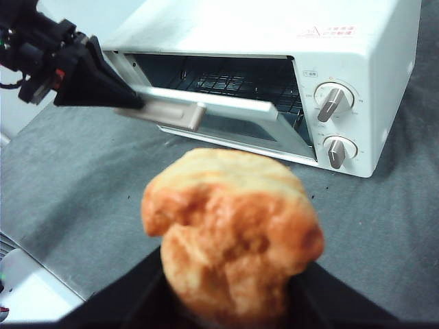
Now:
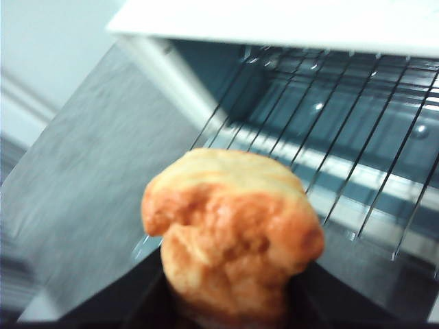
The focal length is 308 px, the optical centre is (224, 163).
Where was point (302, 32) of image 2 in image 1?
[199, 48]
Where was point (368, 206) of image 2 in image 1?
hidden
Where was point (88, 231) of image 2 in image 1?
[59, 204]
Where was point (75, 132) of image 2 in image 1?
[44, 138]
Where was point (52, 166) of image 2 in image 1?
[22, 164]
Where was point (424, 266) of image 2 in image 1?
hidden
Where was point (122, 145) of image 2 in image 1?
[88, 143]
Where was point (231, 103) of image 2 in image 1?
hidden
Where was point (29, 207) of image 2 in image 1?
[0, 196]
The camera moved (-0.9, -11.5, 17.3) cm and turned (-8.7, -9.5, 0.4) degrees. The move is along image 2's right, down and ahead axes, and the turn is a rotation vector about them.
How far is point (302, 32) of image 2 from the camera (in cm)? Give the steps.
Match in image 1: (199, 48)
Lens distortion: small
Without the rotation = (199, 48) rotated by (8.7, 9.5, -0.4) degrees = (249, -9)
Disparity in x = 249 − 302 = -53 px
Pixels from centre = 249 − 224 = 25 px
Depth = (focal length × move right − pixels from centre × move ahead) / disparity = (308 × (-0.9) − 25 × 17.3) / (-53) = (-277.2 − 432.5) / (-53) = -709.7 / (-53) = 13.4 cm
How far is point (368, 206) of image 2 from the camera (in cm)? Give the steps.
Match in image 1: hidden, so can't triangulate
Depth ≈ 28.0 cm
